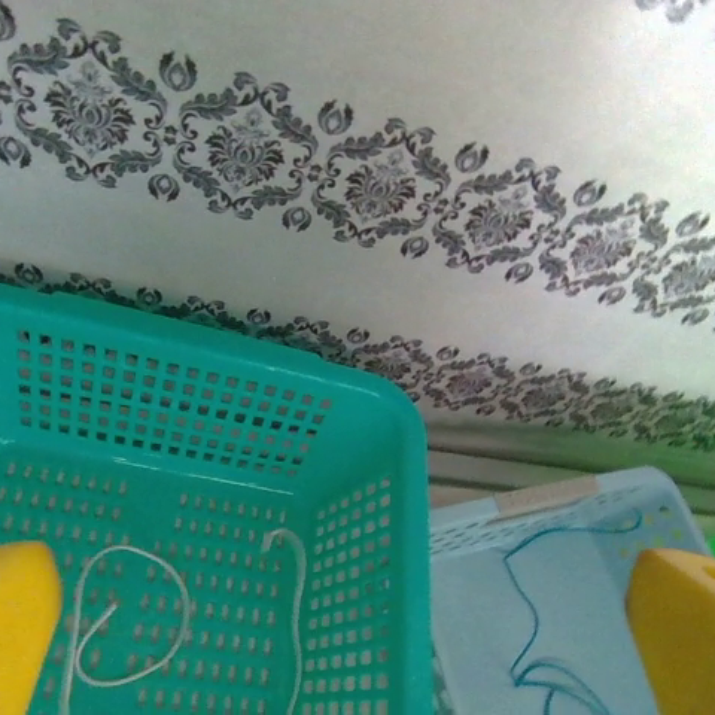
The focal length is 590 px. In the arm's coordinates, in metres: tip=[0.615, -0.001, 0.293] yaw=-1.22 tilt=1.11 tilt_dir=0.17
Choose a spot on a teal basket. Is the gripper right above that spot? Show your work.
Teal basket: at (81, 425)
Going straight down, the gripper lands at: (156, 714)
Gap right in the image ≈ -0.071 m
Gap up in the image ≈ 0.139 m
Image right, in the arm's axes = (cos(yaw), sin(yaw)) = (cos(-1.22), sin(-1.22)) = (0.344, -0.939)
Image up, in the arm's axes = (-sin(yaw), cos(yaw)) = (0.939, 0.344)
Move = gap right × image right + gap up × image up = -0.071 × (0.344, -0.939) + 0.139 × (0.939, 0.344) = (0.106, 0.114) m
Target = tip + move = (0.615, -0.001) + (0.106, 0.114) = (0.721, 0.113) m
Length of the move = √(0.106² + 0.114²) = 0.156 m
Lined up (within 0.02 m)? 0.156 ≥ 0.02, so no
